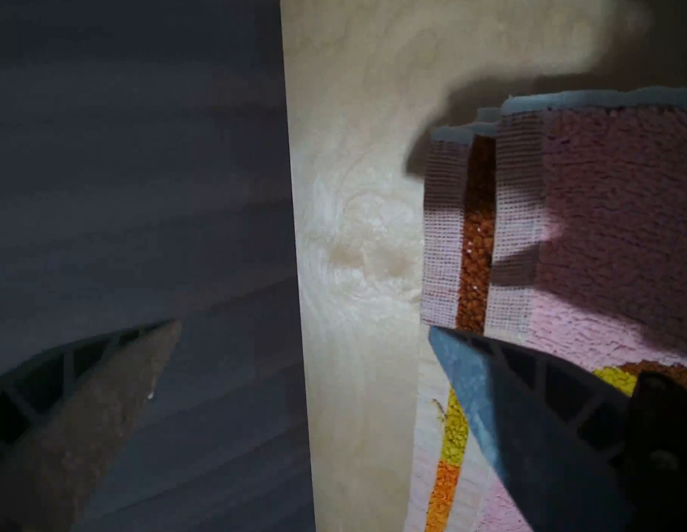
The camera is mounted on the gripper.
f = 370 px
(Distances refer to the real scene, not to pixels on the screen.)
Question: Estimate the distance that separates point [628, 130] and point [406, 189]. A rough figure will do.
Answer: 115 mm

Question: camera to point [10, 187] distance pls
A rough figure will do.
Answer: 509 mm

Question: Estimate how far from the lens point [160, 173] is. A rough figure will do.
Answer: 675 mm

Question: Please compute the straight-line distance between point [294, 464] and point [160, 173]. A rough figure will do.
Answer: 984 mm

